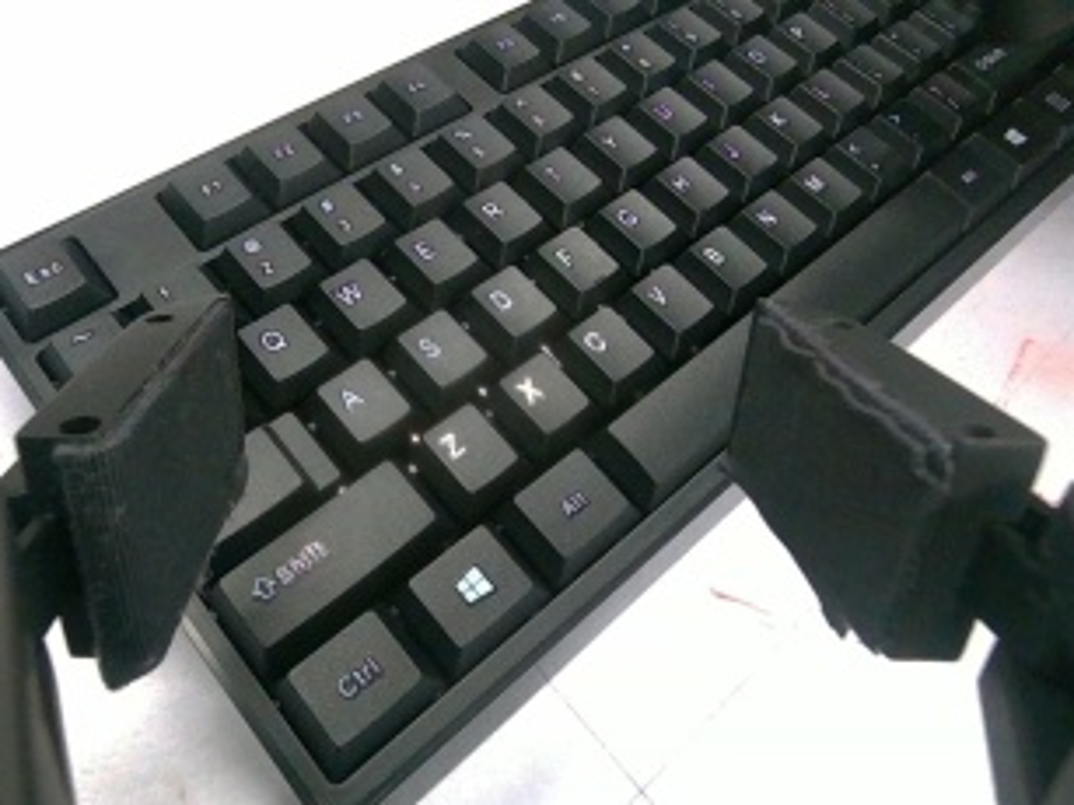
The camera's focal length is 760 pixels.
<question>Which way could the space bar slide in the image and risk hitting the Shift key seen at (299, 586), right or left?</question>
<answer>left</answer>
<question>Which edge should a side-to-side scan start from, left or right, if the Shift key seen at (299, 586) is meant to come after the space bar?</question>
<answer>right</answer>
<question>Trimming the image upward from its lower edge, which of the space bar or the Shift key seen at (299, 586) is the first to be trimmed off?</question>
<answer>the Shift key</answer>
